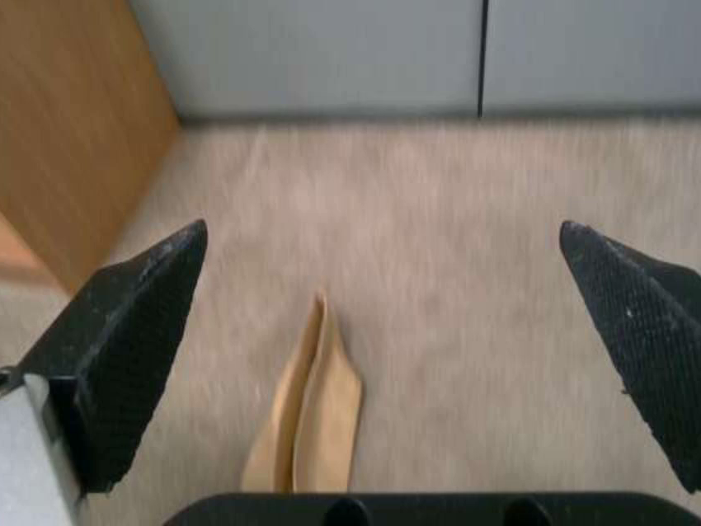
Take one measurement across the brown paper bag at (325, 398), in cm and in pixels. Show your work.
Actual size ≈ 8.8 cm
Opposite edges: (276, 389), (361, 405)
Size in the image = √((361 − 276)² + (405 − 389)²) = 86 px
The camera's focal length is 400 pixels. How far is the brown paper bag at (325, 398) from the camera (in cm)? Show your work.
Distance = focal length × actual size ÷ size in the image = 400 × 8.8 ÷ 86 = 40.9 cm
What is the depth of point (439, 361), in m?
0.419
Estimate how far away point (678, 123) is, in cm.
54.3
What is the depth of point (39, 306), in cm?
59.2
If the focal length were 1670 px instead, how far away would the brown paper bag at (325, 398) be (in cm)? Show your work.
Distance = focal length × actual size ÷ size in the image = 1670 × 8.8 ÷ 86 = 170.9 cm
